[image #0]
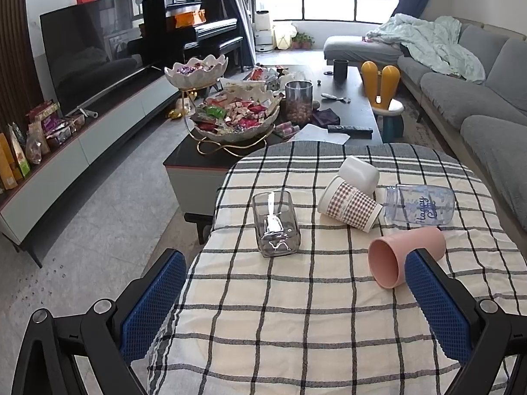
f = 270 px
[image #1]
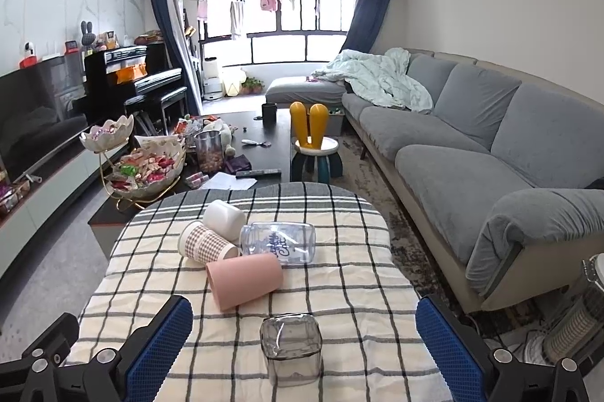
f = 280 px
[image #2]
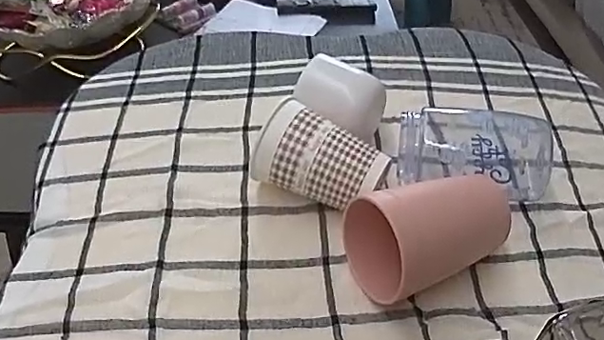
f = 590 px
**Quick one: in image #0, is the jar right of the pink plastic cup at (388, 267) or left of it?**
left

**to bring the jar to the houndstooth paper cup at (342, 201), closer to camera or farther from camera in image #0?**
closer

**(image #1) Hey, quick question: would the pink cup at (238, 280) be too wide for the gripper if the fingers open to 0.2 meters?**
Nope.

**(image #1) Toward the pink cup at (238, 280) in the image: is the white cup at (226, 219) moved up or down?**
down

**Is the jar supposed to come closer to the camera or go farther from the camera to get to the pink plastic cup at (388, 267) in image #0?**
closer

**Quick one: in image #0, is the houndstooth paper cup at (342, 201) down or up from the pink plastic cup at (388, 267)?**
up

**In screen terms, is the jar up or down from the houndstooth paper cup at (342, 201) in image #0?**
up

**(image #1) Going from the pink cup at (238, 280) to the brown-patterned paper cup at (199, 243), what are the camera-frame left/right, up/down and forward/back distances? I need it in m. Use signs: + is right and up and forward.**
[-0.083, 0.044, 0.064]

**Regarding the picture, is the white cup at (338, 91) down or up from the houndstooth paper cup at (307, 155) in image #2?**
up

